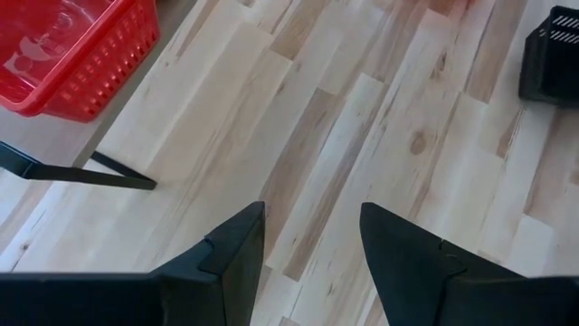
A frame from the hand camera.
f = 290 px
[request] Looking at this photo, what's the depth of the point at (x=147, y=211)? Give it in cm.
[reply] 34.4 centimeters
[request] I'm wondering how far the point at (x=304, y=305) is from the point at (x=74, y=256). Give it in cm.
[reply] 26.7 centimeters
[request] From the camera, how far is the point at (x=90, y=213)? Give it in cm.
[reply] 33.9 centimeters
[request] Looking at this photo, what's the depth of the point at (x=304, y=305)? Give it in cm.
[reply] 33.5 centimeters
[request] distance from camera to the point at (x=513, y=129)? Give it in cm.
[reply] 39.5 centimeters
